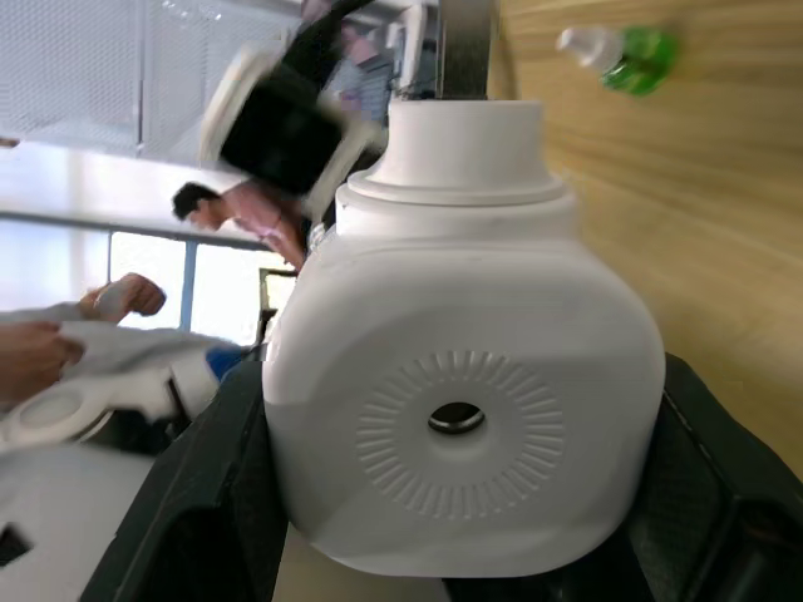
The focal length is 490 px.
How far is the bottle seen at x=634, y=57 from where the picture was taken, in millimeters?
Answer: 340 mm
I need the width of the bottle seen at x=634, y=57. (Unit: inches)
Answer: 1.5 in
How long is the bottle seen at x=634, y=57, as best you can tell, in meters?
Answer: 0.065 m
